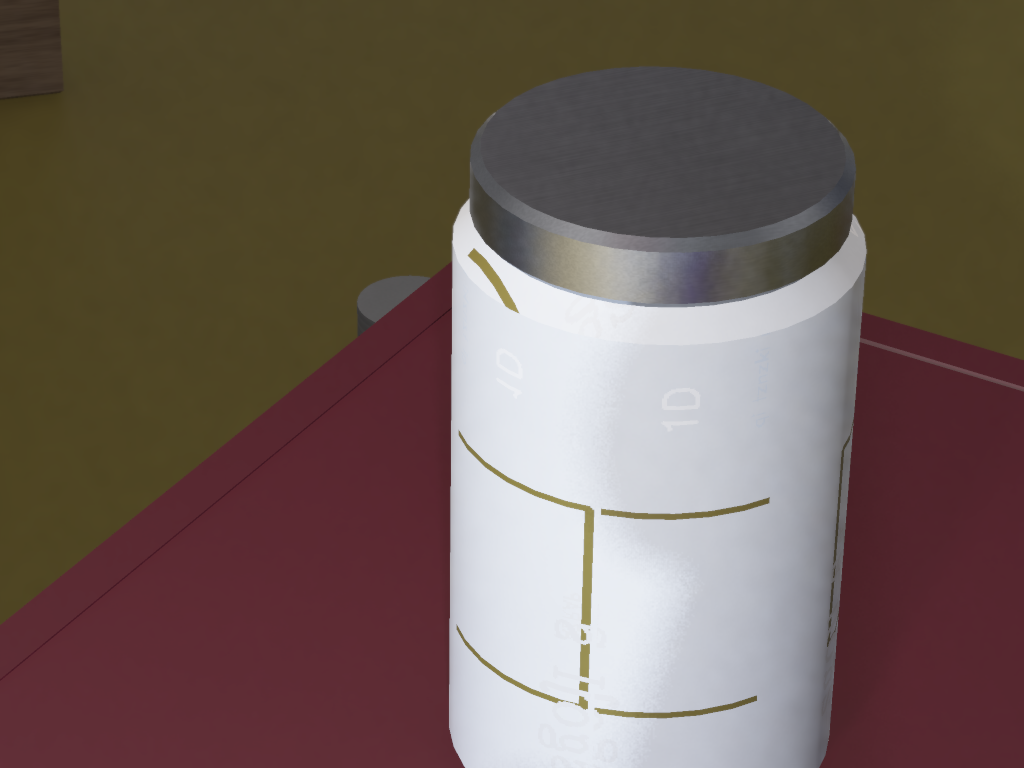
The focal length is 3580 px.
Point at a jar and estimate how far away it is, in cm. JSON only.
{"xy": [651, 425], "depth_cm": 67.8}
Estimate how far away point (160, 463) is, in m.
2.948
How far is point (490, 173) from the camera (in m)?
0.682
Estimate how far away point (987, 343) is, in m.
3.132
